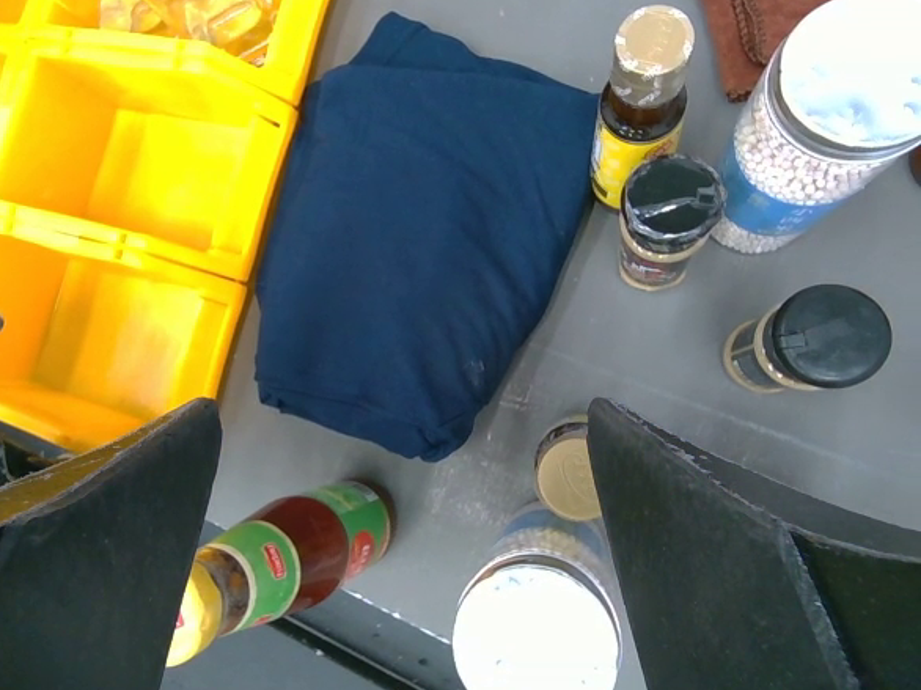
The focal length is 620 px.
If the jaws kept going straight ahead, would they pass within 5 centimetres of the navy cloth at (434, 200)? Write 1 for yes and 0 for no.
0

What is the projected distance from the fingertips to the navy cloth at (434, 200) along the approach direction? I need it in centimetres. Roughly is fine.
Approx. 21 centimetres

How far apart are the jaw tips and the dark-lidded jar at (829, 338)? I need it in centimetres. Roughly is fine.
Approx. 19 centimetres

